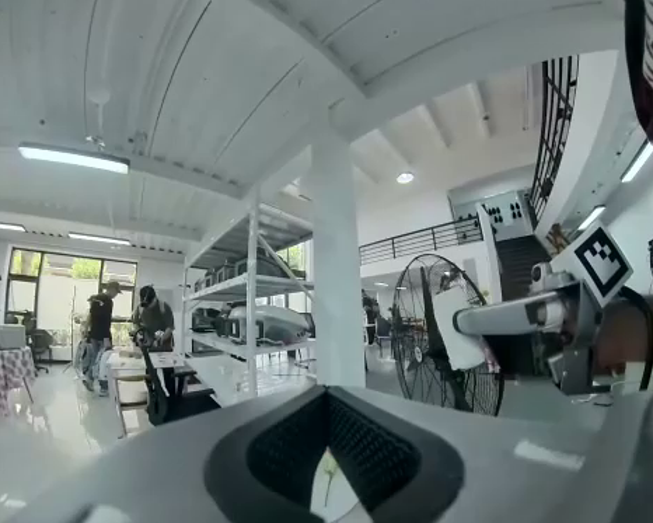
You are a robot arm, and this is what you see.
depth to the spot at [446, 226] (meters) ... 6.289
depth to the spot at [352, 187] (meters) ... 1.597
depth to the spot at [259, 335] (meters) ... 1.221
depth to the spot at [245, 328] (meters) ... 1.373
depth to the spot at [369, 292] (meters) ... 7.230
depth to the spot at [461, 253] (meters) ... 5.636
